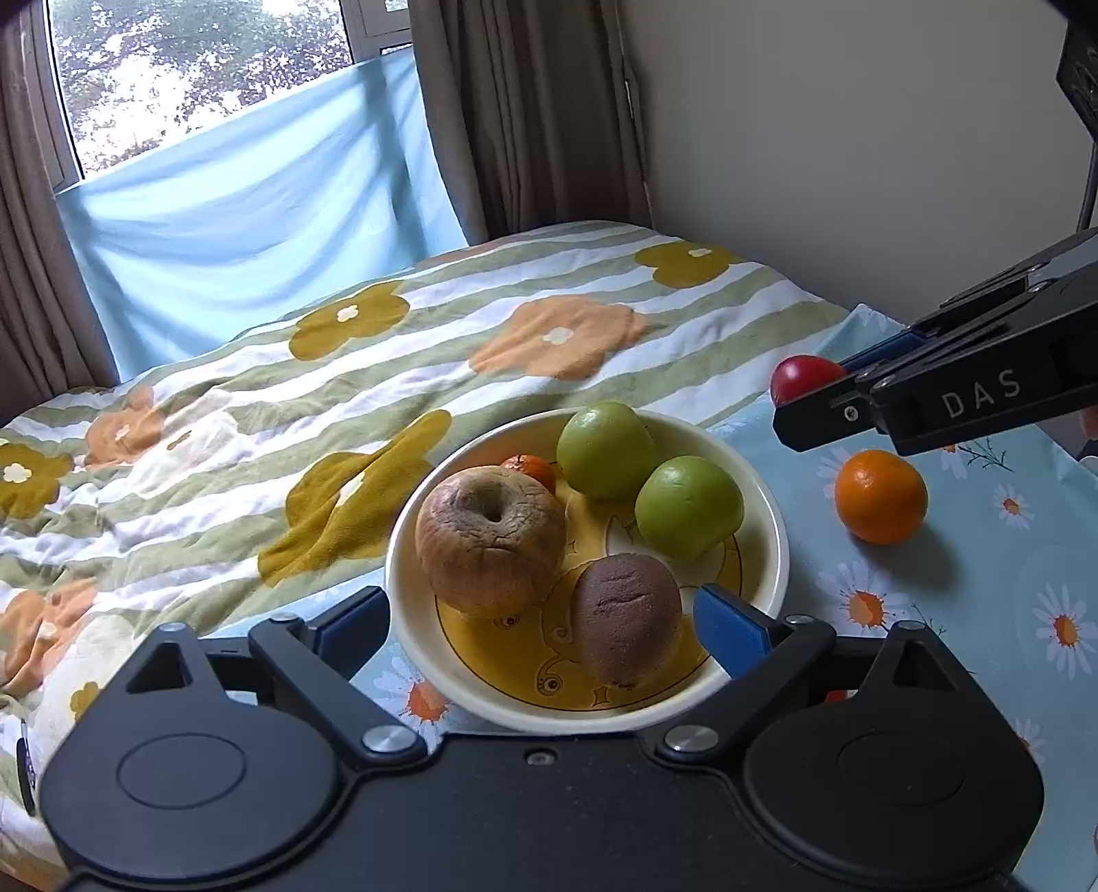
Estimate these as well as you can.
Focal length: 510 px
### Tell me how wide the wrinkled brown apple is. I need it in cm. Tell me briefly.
Close to 6.7cm.

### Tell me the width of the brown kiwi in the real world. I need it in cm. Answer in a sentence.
I'd say 4.8cm.

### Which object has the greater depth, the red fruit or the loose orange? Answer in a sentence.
My answer is the loose orange.

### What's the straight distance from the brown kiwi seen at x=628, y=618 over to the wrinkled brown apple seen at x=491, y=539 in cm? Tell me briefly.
6.6cm

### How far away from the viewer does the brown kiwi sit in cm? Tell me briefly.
About 20.2cm.

